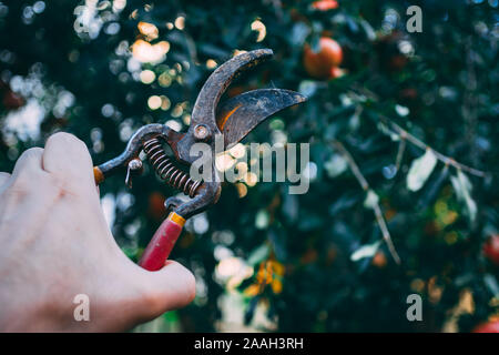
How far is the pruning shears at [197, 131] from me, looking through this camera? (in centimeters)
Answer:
38.2cm
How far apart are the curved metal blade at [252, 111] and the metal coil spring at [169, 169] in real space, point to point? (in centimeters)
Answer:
6.6cm
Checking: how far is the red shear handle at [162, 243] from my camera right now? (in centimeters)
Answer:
35.5cm
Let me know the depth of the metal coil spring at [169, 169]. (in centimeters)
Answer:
38.2cm
